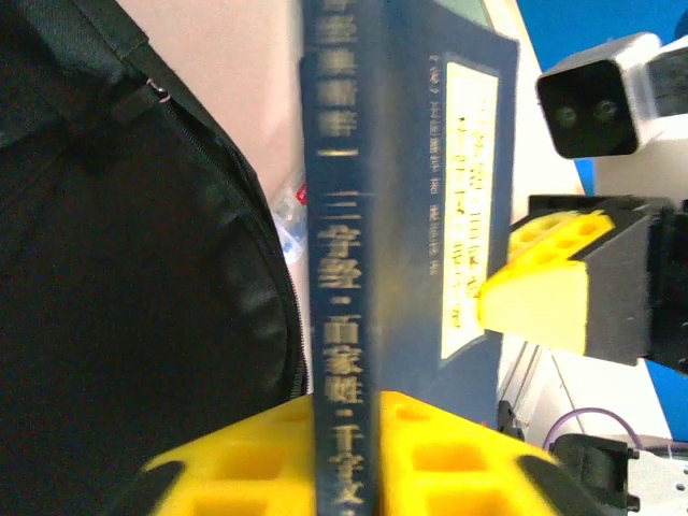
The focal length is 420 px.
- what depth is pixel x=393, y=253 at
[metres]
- Somewhere near 0.110 metres.
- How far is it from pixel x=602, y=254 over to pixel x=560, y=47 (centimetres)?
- Looks like 50.9 centimetres.
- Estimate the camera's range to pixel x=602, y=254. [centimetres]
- Its depth is about 14.7 centimetres.
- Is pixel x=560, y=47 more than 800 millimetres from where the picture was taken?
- No.
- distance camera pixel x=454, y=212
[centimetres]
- Maybe 13.4 centimetres.
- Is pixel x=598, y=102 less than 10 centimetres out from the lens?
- No.
